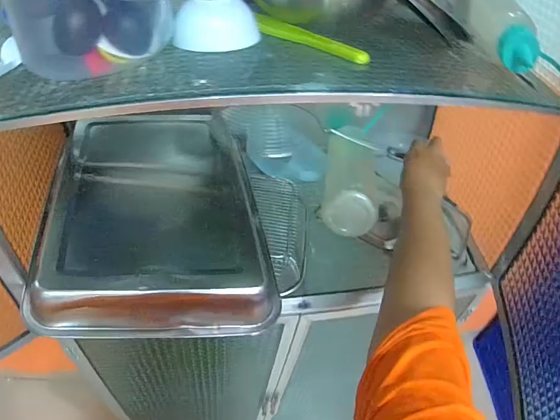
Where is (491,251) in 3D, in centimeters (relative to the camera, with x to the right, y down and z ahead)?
(49.6, 8.5, 79.9)

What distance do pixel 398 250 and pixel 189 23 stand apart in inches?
13.16

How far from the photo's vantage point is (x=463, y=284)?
588 millimetres

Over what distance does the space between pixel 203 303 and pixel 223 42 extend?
260 mm

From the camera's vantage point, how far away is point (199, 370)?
102.6 cm

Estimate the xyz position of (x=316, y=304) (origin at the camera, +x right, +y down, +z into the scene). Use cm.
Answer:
(5.3, 12.6, 51.9)

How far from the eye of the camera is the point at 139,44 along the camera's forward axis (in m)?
0.309

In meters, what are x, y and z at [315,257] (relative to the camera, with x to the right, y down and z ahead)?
(0.054, 0.069, 0.577)

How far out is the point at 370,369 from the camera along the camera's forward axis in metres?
0.328

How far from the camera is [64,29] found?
27.6 centimetres

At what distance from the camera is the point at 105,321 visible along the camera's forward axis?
353mm

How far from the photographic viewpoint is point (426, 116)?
2.431ft

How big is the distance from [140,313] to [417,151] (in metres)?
0.427

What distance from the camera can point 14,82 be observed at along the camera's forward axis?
1.014 ft

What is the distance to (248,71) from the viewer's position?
1.051ft
